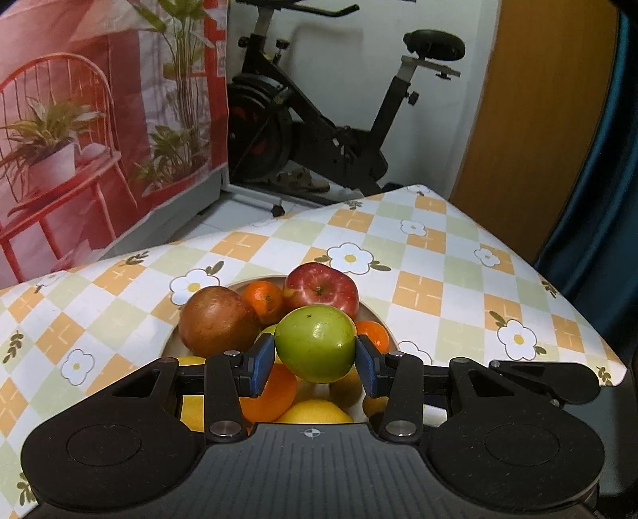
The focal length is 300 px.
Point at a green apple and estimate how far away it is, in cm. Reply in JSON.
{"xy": [313, 337], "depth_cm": 13.8}
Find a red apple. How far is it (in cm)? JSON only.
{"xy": [313, 283], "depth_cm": 23.3}
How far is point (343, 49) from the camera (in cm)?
102.4
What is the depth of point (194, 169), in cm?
100.2
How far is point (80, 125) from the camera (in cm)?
50.7
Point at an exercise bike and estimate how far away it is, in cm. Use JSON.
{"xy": [264, 137], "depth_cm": 114.3}
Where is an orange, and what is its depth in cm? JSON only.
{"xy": [280, 391], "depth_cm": 17.0}
